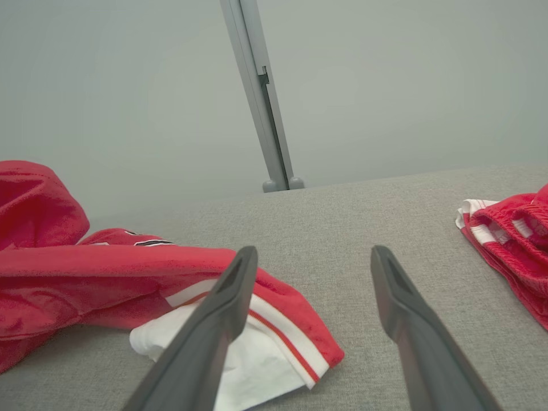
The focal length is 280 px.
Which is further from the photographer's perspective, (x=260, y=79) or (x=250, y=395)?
(x=260, y=79)

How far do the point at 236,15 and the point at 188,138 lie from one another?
0.30m

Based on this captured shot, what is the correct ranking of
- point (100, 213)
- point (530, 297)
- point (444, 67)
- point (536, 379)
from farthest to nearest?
point (100, 213)
point (444, 67)
point (530, 297)
point (536, 379)

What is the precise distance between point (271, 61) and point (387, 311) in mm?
646

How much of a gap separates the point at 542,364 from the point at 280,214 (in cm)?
28.1

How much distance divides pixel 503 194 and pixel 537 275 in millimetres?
156

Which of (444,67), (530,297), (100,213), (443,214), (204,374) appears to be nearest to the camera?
(204,374)

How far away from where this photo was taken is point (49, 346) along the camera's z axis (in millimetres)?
252

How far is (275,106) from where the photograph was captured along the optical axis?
0.68 meters

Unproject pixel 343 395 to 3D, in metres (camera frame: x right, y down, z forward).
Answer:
(0.041, 0.116, 0.157)

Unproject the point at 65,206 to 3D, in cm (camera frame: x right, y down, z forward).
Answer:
(-17.7, 0.1, 25.8)

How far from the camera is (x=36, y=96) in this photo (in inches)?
29.60

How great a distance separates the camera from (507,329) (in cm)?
16.3

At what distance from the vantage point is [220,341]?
0.07 meters

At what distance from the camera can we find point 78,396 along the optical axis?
20.3 centimetres

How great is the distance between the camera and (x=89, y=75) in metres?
0.71

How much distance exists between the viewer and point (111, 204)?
2.976ft

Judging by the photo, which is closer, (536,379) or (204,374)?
(204,374)

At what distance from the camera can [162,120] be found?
2.427ft

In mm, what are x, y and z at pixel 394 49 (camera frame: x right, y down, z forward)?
(245, -320, 571)

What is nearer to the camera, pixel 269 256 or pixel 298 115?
pixel 269 256

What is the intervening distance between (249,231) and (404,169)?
52.7 cm

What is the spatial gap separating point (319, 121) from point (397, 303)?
2.123ft
